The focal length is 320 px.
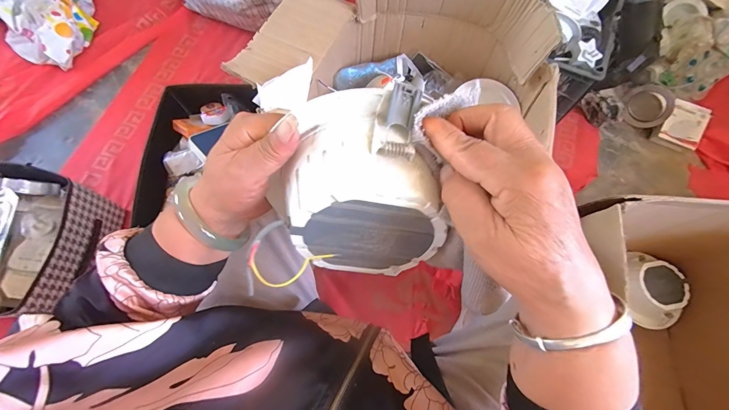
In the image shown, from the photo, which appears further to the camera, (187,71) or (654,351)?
(187,71)

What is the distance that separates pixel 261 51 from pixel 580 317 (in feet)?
2.249

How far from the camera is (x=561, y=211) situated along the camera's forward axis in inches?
6.39

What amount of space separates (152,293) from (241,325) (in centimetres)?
7.5

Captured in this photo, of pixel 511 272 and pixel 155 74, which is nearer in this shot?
pixel 511 272

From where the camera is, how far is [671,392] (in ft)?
2.677

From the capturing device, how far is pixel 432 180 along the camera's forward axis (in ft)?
0.694

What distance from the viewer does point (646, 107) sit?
1029 mm

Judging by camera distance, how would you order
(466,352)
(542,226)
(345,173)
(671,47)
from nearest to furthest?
(542,226) → (345,173) → (466,352) → (671,47)

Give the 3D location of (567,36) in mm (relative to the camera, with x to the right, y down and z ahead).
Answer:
(480, -399, 763)

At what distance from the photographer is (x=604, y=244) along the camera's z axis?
51.8cm

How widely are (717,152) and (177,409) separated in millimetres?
1503

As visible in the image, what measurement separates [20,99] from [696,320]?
204.0 cm

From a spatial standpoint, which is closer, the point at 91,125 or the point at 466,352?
the point at 466,352

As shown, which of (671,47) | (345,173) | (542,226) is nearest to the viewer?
(542,226)

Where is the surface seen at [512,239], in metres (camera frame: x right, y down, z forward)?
(0.076, 0.018, 0.165)

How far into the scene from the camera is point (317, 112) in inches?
8.41

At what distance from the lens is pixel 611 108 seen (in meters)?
1.030

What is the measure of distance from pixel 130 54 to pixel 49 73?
10.00 inches

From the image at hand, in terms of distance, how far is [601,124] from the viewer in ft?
3.464

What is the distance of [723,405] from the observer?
0.722 metres

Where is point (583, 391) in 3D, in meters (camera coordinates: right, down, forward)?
(0.122, 0.104, 0.179)

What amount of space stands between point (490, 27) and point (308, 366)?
2.515 feet
